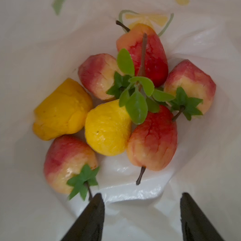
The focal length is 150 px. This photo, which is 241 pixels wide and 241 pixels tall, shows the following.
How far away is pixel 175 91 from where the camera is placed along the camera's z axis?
15.6 cm

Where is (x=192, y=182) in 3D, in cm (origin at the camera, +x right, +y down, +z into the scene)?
(8.6, 6.8, 17.5)

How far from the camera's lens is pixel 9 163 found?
247mm

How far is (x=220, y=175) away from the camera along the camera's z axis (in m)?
0.167

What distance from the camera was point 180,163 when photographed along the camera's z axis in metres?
0.182

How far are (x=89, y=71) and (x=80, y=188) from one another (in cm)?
11.9

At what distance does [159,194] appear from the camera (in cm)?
18.3

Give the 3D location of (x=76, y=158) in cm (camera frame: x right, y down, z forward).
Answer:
(-4.4, 3.7, 17.1)

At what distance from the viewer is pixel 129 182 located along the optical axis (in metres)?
0.195

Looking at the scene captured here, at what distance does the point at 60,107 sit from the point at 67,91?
0.018 meters

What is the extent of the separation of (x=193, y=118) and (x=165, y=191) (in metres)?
0.090

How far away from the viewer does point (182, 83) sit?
154 millimetres

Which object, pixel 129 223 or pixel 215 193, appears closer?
pixel 215 193

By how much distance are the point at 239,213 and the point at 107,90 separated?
0.630 feet

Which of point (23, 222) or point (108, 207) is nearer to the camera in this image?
point (108, 207)

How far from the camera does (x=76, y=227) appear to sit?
2.82 inches
